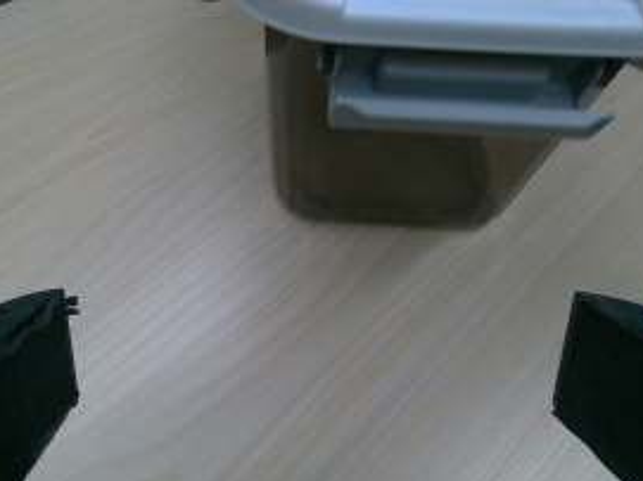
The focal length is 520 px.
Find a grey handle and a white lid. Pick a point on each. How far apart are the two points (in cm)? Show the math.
Grey handle: at (409, 91), depth ≈ 17.9 cm
White lid: at (608, 29), depth ≈ 16.2 cm
Difference in the image plane ≈ 6.1 cm
Depth difference = 17.9 - 16.2 = 1.7 cm
Distance = sqrt(difference in the image plane^2 + depth difference^2) = sqrt(6.1^2 + 1.7^2) = 6.3 cm
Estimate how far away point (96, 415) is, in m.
0.222
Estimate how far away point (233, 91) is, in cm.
33.9
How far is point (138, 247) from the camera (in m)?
0.270
